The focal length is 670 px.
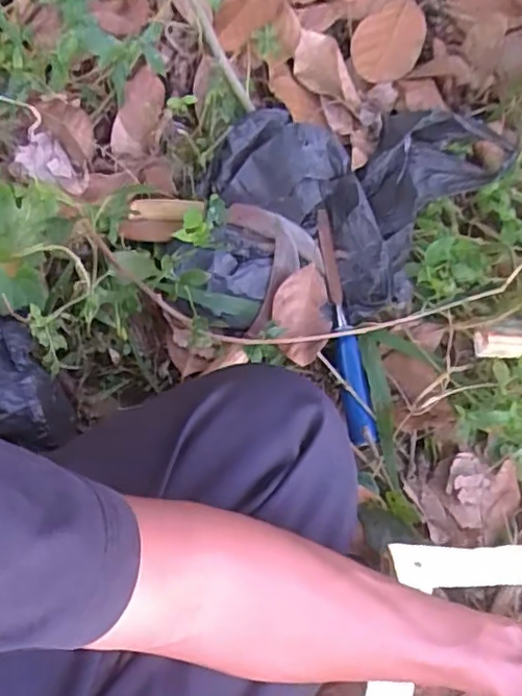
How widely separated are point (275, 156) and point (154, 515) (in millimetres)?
398

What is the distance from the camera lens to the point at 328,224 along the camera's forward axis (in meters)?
0.635

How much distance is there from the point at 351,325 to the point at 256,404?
24.2 cm

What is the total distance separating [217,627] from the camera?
0.315 m

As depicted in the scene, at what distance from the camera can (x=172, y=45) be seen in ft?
2.257

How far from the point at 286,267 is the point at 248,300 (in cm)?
4.8

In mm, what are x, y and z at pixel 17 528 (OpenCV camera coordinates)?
(-88, 65, 240)

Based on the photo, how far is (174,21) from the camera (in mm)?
685

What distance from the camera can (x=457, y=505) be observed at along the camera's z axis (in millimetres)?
554

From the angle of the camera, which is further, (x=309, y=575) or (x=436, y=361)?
(x=436, y=361)

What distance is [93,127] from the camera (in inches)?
27.15

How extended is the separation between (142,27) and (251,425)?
43.6 centimetres

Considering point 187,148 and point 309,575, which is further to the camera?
point 187,148

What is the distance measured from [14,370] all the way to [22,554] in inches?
10.61

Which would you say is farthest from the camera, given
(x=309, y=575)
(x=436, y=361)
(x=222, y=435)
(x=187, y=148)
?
(x=187, y=148)

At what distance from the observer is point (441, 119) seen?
2.077 feet

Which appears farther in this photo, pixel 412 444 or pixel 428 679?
pixel 412 444

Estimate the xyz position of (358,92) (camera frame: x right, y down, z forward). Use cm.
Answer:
(9.7, -25.1, 68.7)

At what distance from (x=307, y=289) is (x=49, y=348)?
0.226 meters

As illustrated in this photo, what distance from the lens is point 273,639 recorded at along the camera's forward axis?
327 mm

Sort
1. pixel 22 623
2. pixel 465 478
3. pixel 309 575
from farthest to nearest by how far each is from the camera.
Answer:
pixel 465 478 > pixel 309 575 > pixel 22 623

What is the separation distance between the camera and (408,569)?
0.439m

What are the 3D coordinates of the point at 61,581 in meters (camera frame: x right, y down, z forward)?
(-0.076, 0.089, 0.252)
